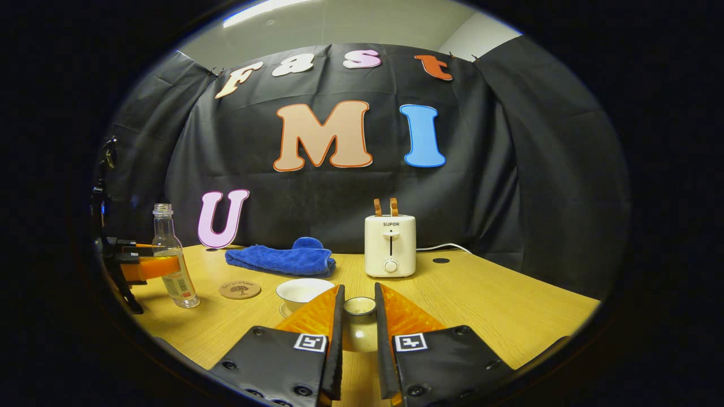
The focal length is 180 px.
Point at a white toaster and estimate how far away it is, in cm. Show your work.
Location: (391, 232)
Endpoints: (364, 246), (416, 246)
Span in pixels = 416 - 364 = 52 px
True span ~ 12.6 cm
Depth = focal length * true span / span in pixels = 180 * 12.6 / 52 = 43.6 cm
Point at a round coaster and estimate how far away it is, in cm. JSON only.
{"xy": [237, 290], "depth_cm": 27.9}
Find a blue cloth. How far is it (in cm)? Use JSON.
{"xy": [305, 260], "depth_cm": 44.5}
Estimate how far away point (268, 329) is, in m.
0.06
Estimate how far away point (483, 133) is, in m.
0.59
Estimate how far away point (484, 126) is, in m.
0.59
